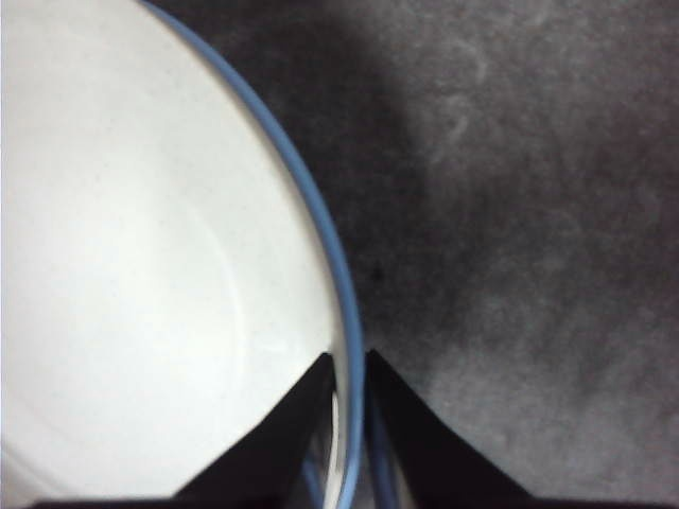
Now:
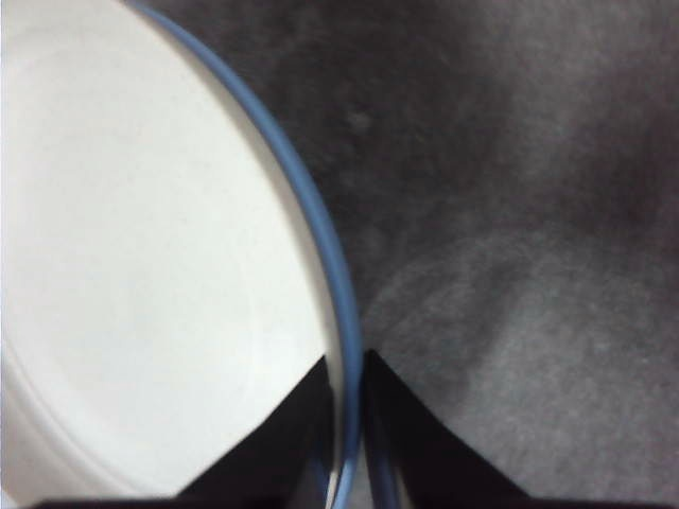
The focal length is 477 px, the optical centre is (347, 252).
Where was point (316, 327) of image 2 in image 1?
moved
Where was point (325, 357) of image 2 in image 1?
moved
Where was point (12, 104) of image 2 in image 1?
out of view
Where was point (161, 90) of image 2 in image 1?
out of view
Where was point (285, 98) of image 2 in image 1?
out of view
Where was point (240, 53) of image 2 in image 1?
out of view
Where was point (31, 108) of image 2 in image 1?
out of view
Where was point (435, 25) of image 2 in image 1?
out of view
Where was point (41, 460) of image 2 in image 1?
out of view
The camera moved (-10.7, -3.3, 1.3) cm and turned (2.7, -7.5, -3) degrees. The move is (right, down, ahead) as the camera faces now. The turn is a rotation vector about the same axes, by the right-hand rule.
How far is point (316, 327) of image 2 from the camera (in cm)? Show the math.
Match in image 1: it moved, so can't triangulate
Depth by eye ≈ 13.5 cm
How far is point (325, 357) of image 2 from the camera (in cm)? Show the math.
Match in image 1: it moved, so can't triangulate
Depth by eye ≈ 11.6 cm
